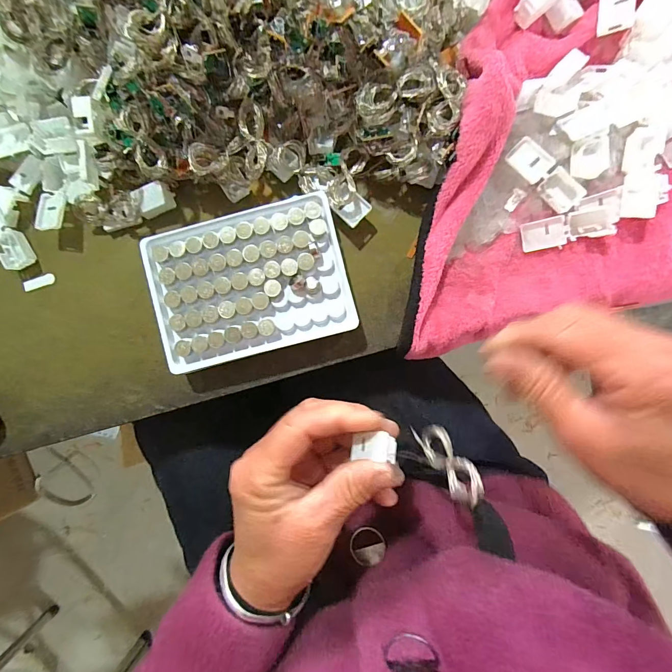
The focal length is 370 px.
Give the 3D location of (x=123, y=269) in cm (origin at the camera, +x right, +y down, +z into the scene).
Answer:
(-15.7, -4.9, 27.3)

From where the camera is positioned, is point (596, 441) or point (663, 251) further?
point (663, 251)

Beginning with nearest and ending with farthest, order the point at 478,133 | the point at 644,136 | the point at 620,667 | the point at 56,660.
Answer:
the point at 620,667, the point at 478,133, the point at 644,136, the point at 56,660

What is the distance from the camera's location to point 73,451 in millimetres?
1018

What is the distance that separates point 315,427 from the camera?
0.211 meters

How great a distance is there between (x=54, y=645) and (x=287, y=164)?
1.381 m

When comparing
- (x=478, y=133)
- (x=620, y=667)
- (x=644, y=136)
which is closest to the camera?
(x=620, y=667)

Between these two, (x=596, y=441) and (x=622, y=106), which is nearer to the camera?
(x=596, y=441)

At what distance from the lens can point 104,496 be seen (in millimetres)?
1084

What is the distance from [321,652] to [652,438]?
0.215 meters

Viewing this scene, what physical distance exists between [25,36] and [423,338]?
31.9 cm

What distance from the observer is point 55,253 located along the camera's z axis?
274mm

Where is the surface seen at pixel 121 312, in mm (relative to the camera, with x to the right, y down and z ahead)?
(-159, -18, 274)

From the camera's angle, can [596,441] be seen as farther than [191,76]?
No

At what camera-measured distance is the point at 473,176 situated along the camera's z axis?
240 millimetres

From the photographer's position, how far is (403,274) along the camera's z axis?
0.873 feet

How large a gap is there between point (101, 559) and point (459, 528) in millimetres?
1188

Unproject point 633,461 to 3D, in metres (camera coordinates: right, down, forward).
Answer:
(0.143, 0.060, 0.177)

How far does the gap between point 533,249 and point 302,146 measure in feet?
0.570

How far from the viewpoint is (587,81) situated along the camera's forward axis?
9.58 inches

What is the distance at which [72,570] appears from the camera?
103.2 centimetres

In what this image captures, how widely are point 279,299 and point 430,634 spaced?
0.700ft

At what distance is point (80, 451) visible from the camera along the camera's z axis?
103.0 cm
